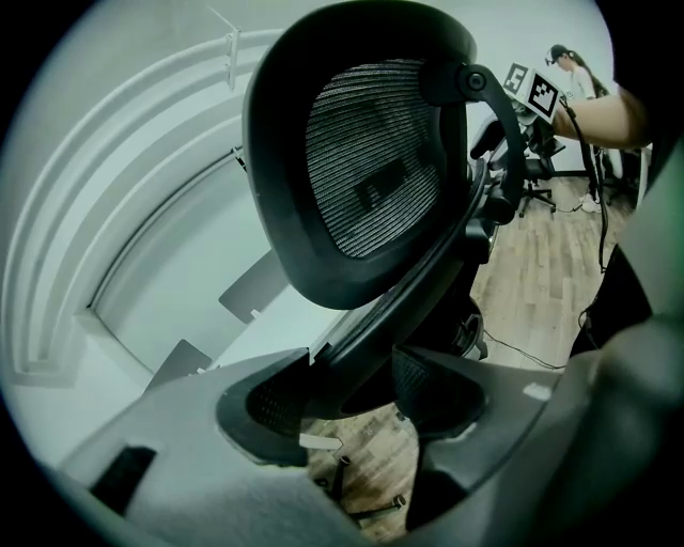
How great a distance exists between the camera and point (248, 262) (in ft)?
3.470

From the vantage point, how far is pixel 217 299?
0.959 meters

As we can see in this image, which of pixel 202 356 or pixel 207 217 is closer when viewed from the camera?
pixel 202 356

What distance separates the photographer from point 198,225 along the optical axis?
0.842 metres

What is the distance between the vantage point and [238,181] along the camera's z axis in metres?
0.939

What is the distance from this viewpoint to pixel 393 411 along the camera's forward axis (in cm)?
73.8

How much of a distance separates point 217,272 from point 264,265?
422 mm

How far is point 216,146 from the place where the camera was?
2.338 feet

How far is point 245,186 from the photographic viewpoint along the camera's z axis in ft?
3.184

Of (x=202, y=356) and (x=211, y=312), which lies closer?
(x=202, y=356)

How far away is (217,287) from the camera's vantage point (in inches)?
37.58

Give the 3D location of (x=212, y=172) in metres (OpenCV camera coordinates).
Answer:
(-0.917, -0.691, 0.824)

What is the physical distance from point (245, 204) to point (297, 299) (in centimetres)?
79.7

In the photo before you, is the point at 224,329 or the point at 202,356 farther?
the point at 224,329

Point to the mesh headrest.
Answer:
(374, 172)

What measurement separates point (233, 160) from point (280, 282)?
0.959 metres

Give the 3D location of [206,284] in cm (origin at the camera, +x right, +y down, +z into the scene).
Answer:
(-94.8, 8.8, 91.3)

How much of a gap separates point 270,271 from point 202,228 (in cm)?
59.9
